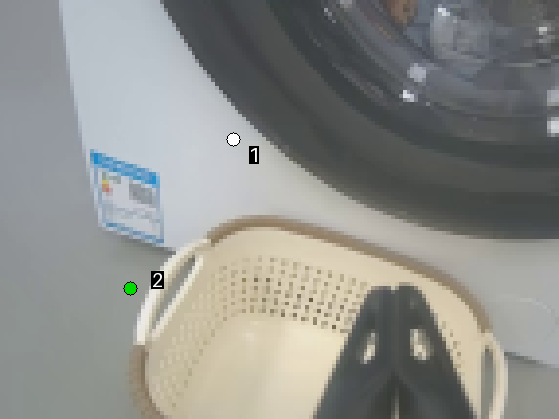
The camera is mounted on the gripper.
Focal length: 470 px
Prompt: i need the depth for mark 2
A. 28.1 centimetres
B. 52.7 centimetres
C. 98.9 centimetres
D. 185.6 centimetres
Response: B

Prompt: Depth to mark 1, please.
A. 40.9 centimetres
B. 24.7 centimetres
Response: A

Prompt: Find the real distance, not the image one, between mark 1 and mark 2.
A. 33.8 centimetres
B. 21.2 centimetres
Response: B

